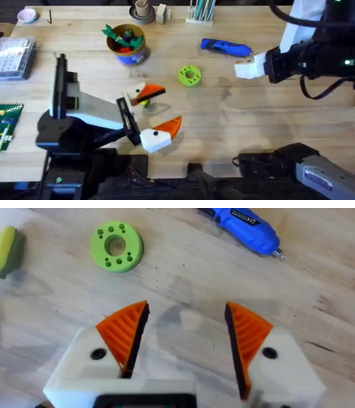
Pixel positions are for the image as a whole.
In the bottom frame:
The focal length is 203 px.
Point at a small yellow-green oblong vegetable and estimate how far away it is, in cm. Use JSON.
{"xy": [8, 244], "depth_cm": 34.8}
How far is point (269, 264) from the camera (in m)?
0.363
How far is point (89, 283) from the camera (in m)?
0.371
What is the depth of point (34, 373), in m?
0.372
